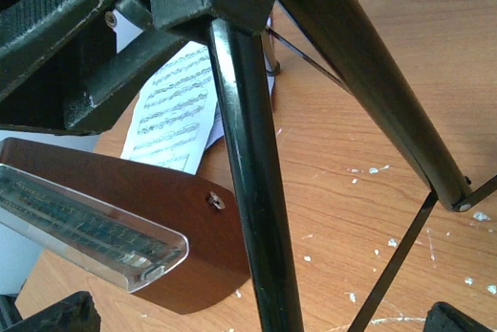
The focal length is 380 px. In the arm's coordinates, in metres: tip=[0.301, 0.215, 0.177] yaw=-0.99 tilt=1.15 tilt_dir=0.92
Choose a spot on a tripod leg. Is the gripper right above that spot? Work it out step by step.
Tripod leg: pixel (236, 53)
Where the gripper would land: (305, 325)
Gap right in the picture ≈ 0.019 m (as if seen from straight overhead; perspective puts the point's pixel left of the landing spot)
Gap up in the picture ≈ 0.051 m
Picture right, in the arm's axes = (cos(yaw), sin(yaw)) = (cos(-0.99), sin(-0.99)) = (0.549, -0.836)
Picture up, in the arm's axes = (-sin(yaw), cos(yaw)) = (0.836, 0.549)
Move = gap right × picture right + gap up × picture up = 0.019 × (0.549, -0.836) + 0.051 × (0.836, 0.549) = (0.053, 0.012) m
New position = tip + move = (0.301, 0.215) + (0.053, 0.012) = (0.354, 0.227) m
Distance to move = √(0.053² + 0.012²) = 0.054 m
Lined up (within 0.02 m)? 0.054 ≥ 0.02, so no
